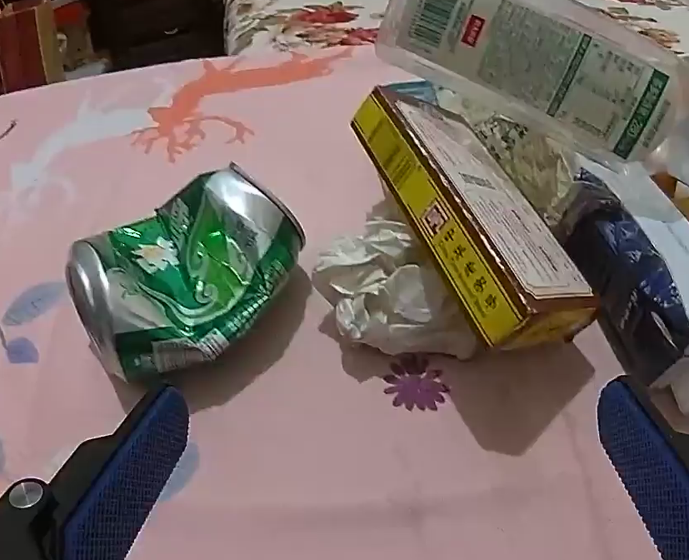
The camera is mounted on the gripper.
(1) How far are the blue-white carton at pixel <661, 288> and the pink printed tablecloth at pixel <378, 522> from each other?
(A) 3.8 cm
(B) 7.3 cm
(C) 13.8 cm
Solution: (C)
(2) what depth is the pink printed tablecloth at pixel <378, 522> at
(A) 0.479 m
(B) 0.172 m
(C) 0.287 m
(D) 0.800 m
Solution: (B)
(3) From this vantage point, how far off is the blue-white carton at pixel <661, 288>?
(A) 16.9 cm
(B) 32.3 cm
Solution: (A)
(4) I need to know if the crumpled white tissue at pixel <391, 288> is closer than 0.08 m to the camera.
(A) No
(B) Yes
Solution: (A)
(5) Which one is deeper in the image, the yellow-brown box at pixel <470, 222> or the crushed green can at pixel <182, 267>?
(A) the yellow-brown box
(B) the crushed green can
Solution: (B)
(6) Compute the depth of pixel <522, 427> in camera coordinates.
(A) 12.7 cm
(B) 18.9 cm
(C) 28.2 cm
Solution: (B)
